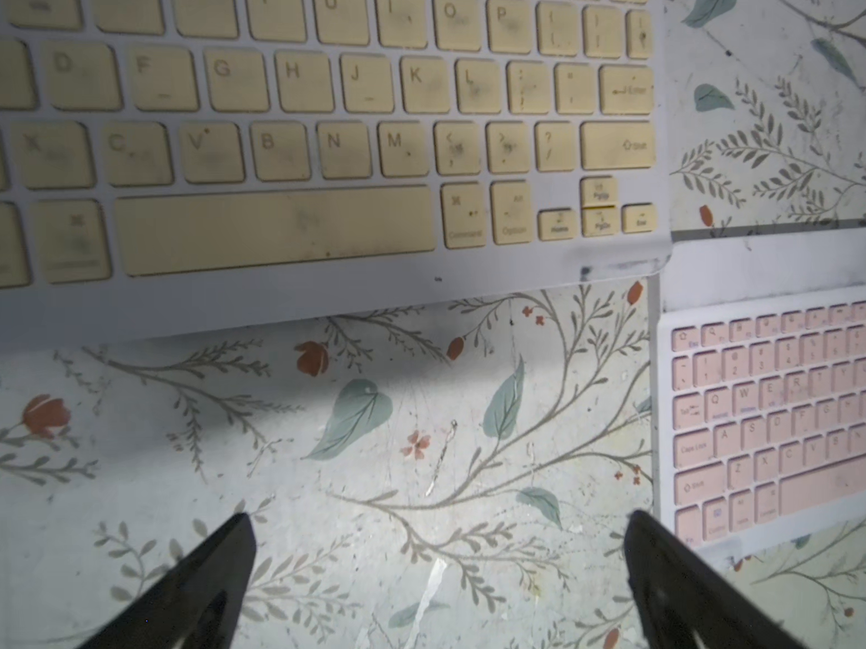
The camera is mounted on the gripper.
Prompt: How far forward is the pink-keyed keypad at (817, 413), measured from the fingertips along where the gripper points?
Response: 9 cm

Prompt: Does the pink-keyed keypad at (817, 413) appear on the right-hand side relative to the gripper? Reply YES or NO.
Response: YES

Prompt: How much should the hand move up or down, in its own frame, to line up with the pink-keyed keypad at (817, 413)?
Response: 4 cm down

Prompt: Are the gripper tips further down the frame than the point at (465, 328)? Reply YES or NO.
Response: YES

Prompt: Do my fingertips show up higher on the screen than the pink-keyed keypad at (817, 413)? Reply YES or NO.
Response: NO

